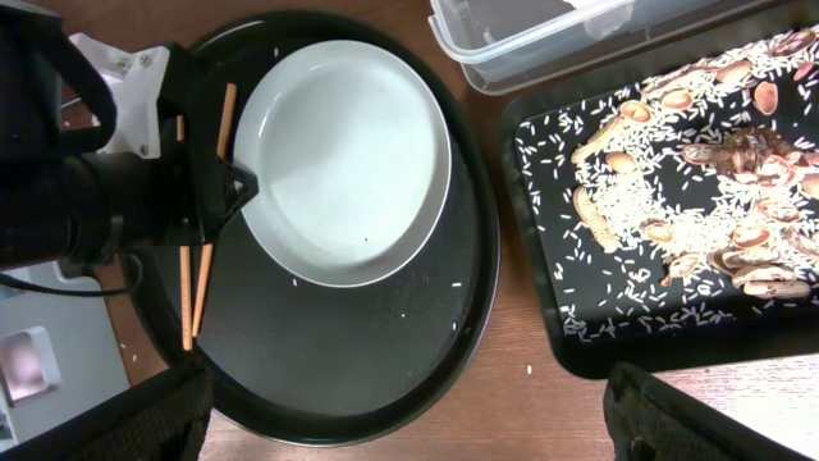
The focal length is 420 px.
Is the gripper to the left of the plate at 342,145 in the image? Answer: nope
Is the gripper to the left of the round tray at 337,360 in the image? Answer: nope
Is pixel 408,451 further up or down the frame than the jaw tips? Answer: In the frame, pixel 408,451 appears further down.
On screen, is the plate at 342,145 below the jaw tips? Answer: Nope.
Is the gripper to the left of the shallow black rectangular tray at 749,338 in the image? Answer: yep
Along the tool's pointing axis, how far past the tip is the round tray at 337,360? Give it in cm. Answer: 20.9 cm more.
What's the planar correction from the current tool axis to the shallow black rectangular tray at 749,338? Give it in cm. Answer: You'd move 21.0 cm right and 9.5 cm down.
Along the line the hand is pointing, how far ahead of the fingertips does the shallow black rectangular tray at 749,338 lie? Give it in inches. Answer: I'd say 5.2 in.
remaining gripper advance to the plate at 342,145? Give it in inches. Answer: 10.3 in in the pointing direction.
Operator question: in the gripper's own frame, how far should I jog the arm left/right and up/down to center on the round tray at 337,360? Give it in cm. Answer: Shift 6.1 cm left and 18.2 cm down.
